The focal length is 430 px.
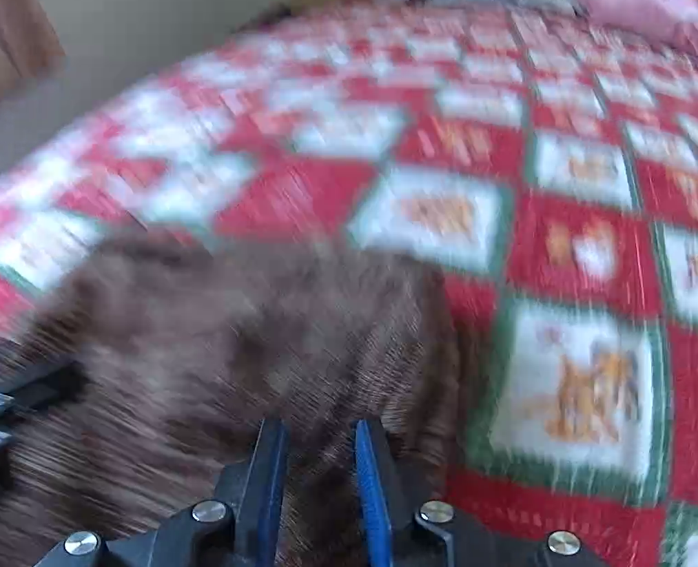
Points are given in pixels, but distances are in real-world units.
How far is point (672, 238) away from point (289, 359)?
243 mm

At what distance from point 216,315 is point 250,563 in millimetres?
100

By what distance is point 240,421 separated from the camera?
11.9 centimetres

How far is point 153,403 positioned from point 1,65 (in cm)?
136.6

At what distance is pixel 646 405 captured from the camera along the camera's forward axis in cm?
13.8

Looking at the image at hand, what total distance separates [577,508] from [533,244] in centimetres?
14.0

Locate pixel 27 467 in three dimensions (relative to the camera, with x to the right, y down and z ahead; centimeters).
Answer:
(-11.2, 6.3, 10.6)

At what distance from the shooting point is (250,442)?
117 millimetres

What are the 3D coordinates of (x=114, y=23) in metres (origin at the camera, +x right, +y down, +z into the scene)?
(-0.851, -1.013, 1.187)

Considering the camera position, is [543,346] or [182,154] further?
[182,154]

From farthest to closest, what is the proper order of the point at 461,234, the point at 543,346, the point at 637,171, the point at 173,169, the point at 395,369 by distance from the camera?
1. the point at 173,169
2. the point at 637,171
3. the point at 461,234
4. the point at 543,346
5. the point at 395,369

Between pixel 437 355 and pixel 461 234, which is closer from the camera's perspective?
pixel 437 355

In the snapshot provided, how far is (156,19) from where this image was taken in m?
1.351

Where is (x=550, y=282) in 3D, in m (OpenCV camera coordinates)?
(0.100, -0.002, 0.193)

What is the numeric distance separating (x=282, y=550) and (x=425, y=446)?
54 mm

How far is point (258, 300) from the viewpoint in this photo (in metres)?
0.148

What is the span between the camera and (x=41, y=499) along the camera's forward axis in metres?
0.098

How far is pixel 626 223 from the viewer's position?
22.0cm

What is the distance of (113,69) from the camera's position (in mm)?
1256

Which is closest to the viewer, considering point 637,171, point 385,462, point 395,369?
point 385,462

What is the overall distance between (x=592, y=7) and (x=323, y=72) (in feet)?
3.112

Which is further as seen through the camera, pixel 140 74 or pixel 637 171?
pixel 140 74

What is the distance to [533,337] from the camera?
17.2 centimetres
